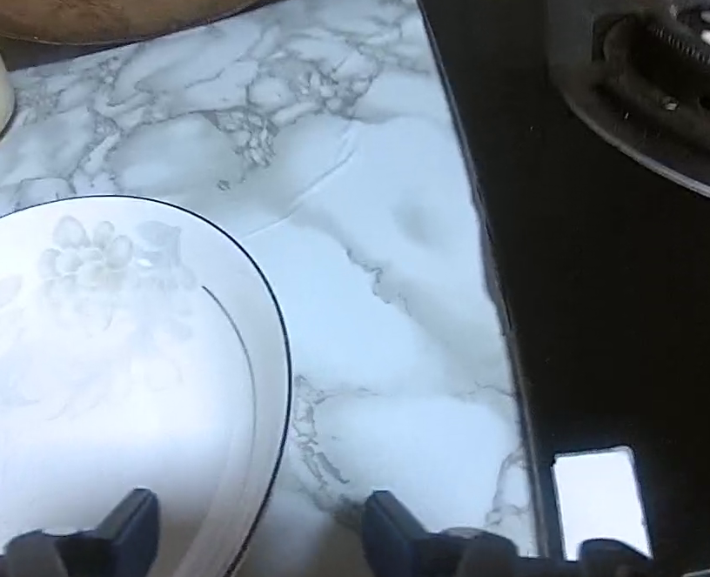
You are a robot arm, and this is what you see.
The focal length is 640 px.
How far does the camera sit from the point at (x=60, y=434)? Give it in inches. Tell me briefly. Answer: Approximately 7.5 inches.
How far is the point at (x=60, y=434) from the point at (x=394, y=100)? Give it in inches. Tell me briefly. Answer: Close to 8.5 inches.
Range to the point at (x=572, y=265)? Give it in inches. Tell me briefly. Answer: 8.6 inches from the camera.
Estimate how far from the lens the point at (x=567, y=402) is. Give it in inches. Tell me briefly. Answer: Depth: 7.2 inches.
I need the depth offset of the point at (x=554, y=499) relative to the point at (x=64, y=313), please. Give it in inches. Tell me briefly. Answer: Close to -2.4 inches.
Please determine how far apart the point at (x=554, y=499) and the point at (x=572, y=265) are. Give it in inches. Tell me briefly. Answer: Around 3.4 inches.
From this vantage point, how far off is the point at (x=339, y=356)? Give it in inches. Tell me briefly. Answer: Close to 8.3 inches.
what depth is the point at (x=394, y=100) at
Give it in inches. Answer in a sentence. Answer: It's roughly 12.1 inches from the lens.
